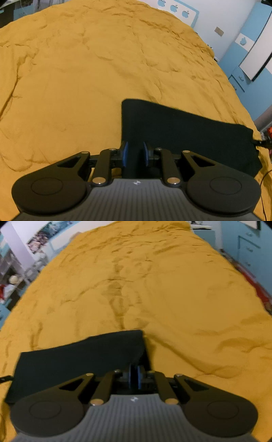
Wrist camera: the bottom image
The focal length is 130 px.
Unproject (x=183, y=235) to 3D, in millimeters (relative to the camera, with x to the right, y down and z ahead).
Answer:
(256, -538, 491)

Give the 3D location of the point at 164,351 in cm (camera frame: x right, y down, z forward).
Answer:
(4.2, 2.5, 18.8)

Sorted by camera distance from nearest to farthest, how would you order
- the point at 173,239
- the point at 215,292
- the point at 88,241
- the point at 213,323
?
1. the point at 213,323
2. the point at 215,292
3. the point at 173,239
4. the point at 88,241

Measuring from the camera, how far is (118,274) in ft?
1.22

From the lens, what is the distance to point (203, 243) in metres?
0.40

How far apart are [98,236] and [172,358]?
115.9cm

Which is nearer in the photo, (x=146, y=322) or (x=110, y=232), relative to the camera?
(x=146, y=322)

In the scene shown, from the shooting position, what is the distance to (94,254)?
693 millimetres

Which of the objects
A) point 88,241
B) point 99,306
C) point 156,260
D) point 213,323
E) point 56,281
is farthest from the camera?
point 88,241

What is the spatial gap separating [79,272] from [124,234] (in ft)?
1.64

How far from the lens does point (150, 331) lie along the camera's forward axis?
0.697ft

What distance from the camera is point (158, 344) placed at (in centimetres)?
19.8

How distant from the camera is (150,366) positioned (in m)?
0.18

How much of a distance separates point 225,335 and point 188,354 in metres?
0.07

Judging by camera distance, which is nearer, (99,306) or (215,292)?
(215,292)

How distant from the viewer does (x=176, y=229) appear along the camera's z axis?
0.59 meters

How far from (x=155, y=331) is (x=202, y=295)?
0.426 ft

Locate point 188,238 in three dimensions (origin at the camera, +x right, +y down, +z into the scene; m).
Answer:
(0.255, -0.475, 0.450)

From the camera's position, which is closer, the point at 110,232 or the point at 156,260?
the point at 156,260

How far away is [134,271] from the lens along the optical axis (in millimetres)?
355

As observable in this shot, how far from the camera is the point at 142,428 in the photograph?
0.04 meters

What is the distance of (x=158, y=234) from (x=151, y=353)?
0.77 m

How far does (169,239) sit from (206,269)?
0.35 metres
